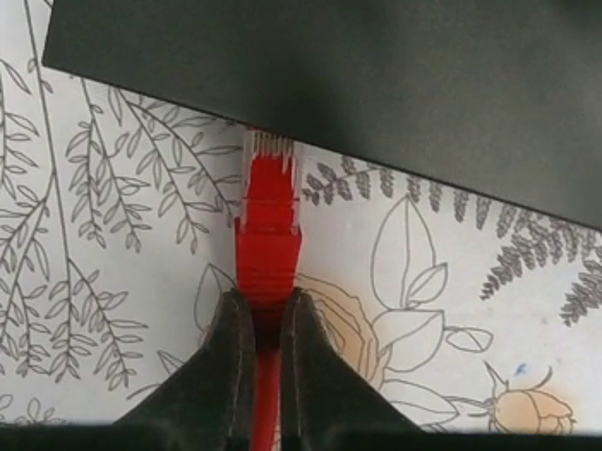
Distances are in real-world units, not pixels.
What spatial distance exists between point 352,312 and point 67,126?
0.247 feet

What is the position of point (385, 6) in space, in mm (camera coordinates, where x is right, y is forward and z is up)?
(14, 113, 37)

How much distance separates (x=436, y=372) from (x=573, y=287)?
0.04 m

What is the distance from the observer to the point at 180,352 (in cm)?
15.6

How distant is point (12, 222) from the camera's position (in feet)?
0.49

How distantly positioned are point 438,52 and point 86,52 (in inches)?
2.47

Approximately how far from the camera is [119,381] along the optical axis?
6.25 inches

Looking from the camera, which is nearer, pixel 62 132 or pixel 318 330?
pixel 318 330

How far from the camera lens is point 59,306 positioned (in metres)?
0.15

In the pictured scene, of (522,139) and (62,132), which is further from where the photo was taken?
(62,132)

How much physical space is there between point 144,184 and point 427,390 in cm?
7.9

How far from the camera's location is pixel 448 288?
5.91 inches

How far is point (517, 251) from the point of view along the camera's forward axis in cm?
14.8

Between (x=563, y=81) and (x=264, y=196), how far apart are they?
5.7cm

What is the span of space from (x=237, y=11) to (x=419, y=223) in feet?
0.20

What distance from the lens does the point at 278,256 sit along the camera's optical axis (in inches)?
5.31

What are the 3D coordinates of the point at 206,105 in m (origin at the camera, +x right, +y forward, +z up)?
(-0.017, 0.121, 0.022)

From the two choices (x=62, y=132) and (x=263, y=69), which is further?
(x=62, y=132)

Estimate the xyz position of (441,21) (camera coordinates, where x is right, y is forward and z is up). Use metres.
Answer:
(0.023, 0.113, 0.034)

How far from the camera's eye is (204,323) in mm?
155

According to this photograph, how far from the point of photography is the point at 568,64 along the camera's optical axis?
112 mm
